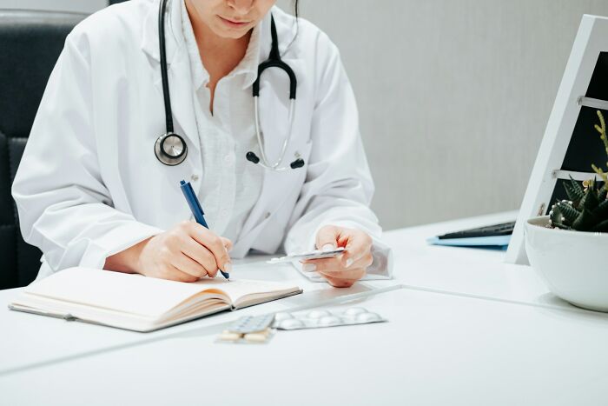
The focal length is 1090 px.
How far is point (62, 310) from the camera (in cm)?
95.1
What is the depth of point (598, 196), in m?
0.985
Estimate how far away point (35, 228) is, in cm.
116.8
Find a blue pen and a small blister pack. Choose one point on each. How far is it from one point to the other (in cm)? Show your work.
Blue pen: at (196, 209), depth ≈ 109.4 cm
Small blister pack: at (325, 318), depth ≈ 93.8 cm
Gap in the image plane ≈ 15.7 cm
Depth gap = 109.4 - 93.8 = 15.6 cm
Distance = √(gap in the image plane² + depth gap²) = √(15.7² + 15.6²) = 22.1 cm
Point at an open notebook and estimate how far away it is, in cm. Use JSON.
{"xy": [142, 296], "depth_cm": 95.3}
